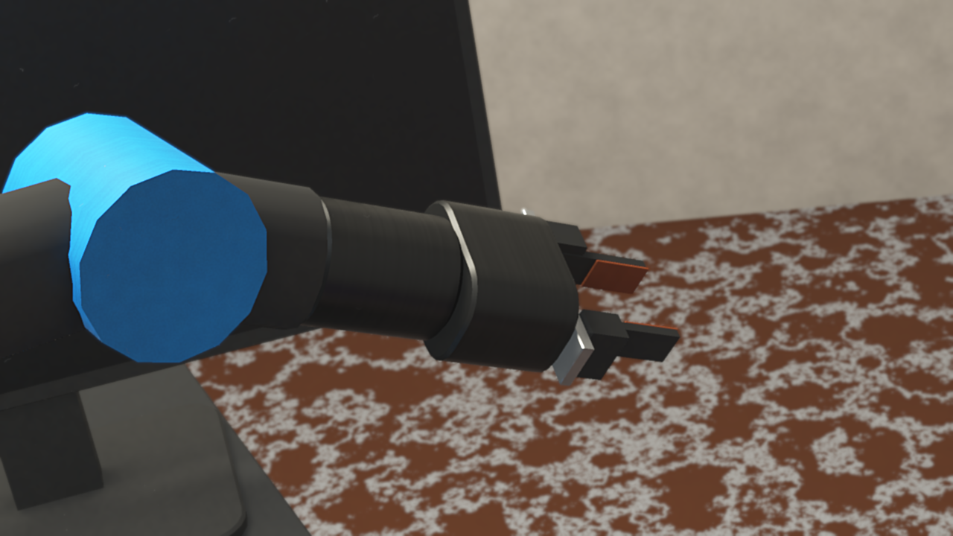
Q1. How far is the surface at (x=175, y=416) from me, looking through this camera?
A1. About 47.7 in from the camera.

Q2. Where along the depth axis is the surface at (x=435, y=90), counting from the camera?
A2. It's about 42.5 in away.

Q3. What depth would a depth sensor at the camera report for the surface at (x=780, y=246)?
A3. It's about 120.9 in away.

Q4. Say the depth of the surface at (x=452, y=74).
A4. Depth: 42.4 in.

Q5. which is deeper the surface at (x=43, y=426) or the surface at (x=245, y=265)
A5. The more distant is the surface at (x=43, y=426).

